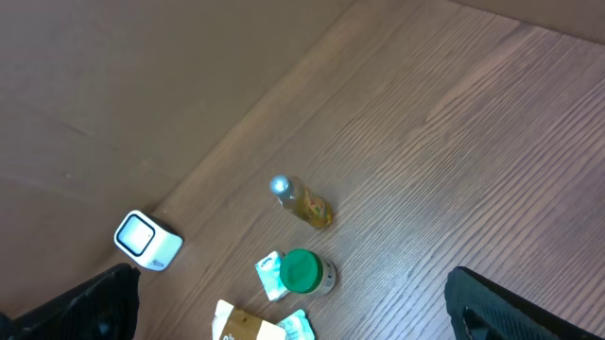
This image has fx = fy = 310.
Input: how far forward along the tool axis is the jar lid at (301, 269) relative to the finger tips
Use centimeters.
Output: 29.2
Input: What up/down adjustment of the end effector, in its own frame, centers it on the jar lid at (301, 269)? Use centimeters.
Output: 26.5 down
